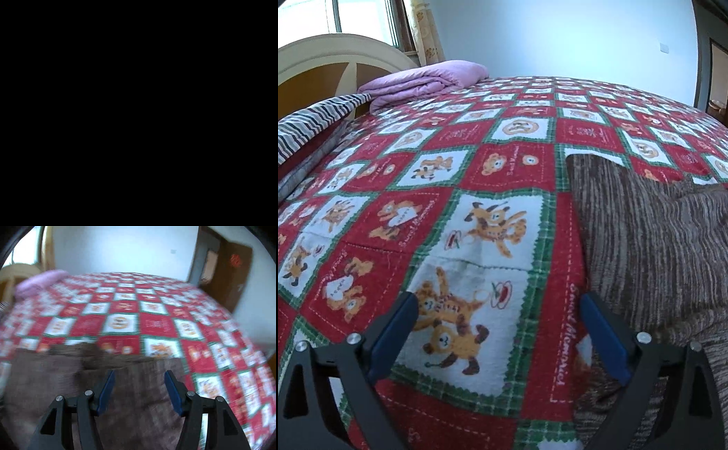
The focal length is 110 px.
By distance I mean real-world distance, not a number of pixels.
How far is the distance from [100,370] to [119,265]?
189.7 centimetres

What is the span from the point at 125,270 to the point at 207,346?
1859 millimetres

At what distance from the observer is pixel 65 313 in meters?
0.280

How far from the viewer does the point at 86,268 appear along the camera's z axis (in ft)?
4.268

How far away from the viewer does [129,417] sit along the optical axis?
114 millimetres

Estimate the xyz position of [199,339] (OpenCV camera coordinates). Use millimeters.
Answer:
(163, -14, 256)

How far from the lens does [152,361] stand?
6.62 inches

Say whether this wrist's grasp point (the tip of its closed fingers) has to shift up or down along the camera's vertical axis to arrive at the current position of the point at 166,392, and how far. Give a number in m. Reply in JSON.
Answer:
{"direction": "down", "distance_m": 0.034}

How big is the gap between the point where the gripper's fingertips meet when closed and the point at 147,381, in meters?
0.030

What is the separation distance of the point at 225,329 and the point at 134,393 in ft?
1.482

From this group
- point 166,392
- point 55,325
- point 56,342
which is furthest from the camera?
point 55,325

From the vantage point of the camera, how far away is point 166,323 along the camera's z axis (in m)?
0.278

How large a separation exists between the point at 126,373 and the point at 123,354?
0.048 m

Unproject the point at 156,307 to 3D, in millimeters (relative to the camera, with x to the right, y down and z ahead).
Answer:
(59, -126, 338)

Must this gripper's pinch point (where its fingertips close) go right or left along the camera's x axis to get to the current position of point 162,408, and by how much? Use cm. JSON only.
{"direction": "right", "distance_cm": 3.1}

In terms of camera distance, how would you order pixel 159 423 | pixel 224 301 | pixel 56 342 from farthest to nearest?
pixel 224 301 > pixel 56 342 > pixel 159 423

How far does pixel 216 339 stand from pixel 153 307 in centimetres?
23.2

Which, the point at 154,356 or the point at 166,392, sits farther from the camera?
the point at 154,356

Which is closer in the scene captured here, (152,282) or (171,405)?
(171,405)

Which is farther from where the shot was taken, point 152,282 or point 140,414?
point 152,282

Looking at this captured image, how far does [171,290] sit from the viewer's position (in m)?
0.545

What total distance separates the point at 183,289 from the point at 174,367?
68.2 centimetres

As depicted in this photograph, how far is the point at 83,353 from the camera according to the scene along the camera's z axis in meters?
0.176

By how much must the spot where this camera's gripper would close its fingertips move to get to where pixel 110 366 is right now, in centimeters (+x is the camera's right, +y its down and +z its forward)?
(-4.7, -0.2, 3.5)

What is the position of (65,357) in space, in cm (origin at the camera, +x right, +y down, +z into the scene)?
(-13.9, 2.5, 16.5)

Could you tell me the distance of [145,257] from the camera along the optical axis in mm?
1369

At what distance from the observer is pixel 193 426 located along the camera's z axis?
4.1 centimetres
